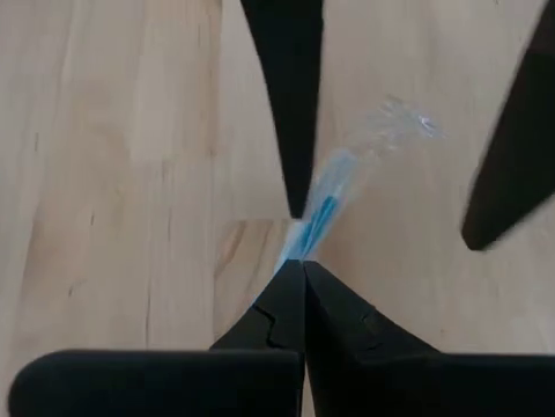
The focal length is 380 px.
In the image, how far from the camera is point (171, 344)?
0.520 ft

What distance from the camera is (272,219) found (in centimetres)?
17.4

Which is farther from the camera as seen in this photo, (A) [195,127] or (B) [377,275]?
(A) [195,127]

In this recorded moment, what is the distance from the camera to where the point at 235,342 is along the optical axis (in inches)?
2.39

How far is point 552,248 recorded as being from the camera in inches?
6.40

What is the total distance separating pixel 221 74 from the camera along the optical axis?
203 millimetres

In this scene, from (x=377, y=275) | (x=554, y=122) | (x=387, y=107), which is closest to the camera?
(x=554, y=122)

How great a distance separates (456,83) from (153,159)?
159 millimetres

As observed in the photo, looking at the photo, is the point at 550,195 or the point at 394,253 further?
the point at 394,253

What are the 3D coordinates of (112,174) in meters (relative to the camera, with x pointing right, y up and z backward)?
(-0.083, 0.017, -0.187)

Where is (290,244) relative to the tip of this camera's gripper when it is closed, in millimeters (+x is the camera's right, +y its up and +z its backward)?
(-3, 3, -57)

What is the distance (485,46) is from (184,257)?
0.188 meters

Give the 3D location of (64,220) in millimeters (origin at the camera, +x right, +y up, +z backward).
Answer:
(-104, -6, -180)

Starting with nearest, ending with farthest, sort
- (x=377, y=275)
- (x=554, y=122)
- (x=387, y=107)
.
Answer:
1. (x=554, y=122)
2. (x=377, y=275)
3. (x=387, y=107)

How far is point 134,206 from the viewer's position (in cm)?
18.0

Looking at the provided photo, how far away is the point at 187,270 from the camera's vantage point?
0.553 ft

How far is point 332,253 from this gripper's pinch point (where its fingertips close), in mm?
60

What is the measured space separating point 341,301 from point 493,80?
0.561ft

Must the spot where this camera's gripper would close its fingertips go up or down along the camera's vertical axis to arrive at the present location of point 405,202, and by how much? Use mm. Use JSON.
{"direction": "up", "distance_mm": 22}

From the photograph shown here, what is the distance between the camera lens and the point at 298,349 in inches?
2.40

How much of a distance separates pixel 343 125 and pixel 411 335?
139 mm

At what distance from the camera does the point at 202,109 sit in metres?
0.196

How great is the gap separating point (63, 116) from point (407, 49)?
18.9 cm

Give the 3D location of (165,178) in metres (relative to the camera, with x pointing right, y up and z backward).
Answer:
(-0.055, 0.015, -0.184)

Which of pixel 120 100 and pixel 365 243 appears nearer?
pixel 365 243

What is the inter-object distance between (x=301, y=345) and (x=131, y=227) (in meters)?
0.137

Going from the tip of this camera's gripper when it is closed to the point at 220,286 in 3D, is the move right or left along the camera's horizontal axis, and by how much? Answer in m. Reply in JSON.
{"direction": "left", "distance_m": 0.034}
